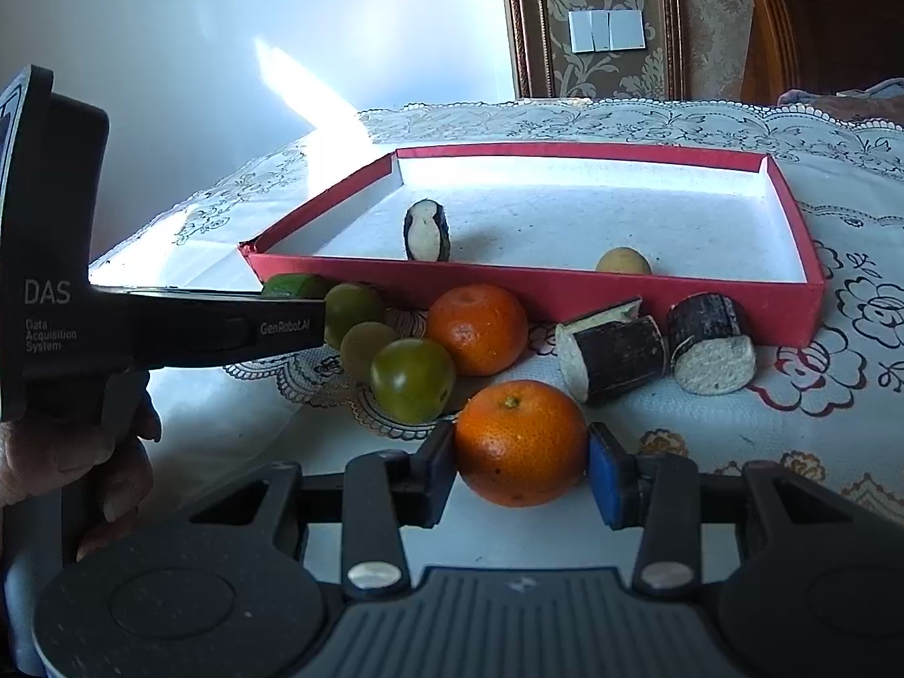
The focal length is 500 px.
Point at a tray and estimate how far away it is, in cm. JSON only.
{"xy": [534, 214], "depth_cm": 34.6}
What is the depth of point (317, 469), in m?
0.176
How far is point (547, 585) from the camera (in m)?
0.055
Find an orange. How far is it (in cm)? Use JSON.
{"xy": [519, 435], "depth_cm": 12.4}
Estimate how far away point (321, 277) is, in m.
0.252
